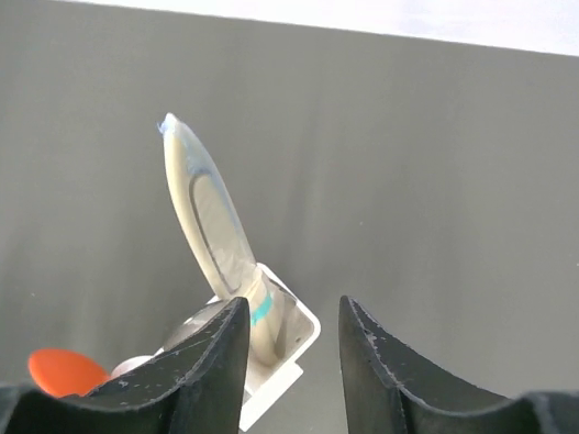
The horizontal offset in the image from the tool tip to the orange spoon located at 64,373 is 9.4 centimeters to the left.
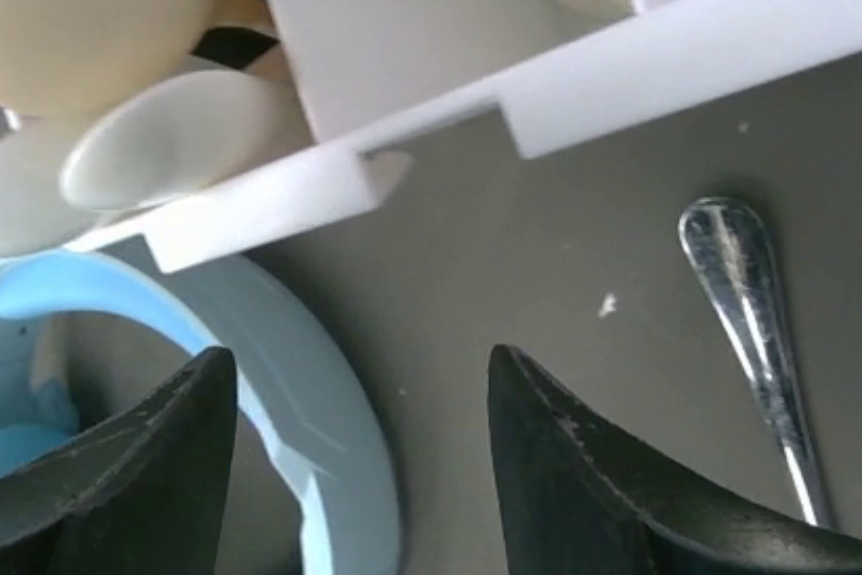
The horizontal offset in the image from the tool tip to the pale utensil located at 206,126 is 2.1 centimeters to the left.
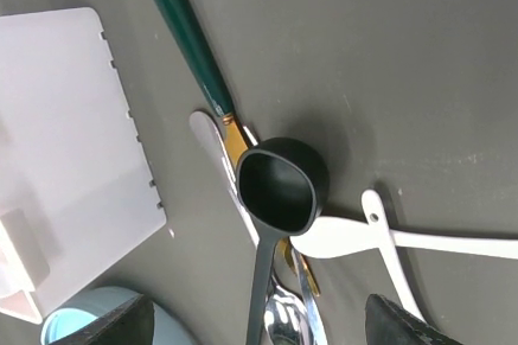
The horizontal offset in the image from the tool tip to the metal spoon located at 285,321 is 1.3 centimeters to the right.
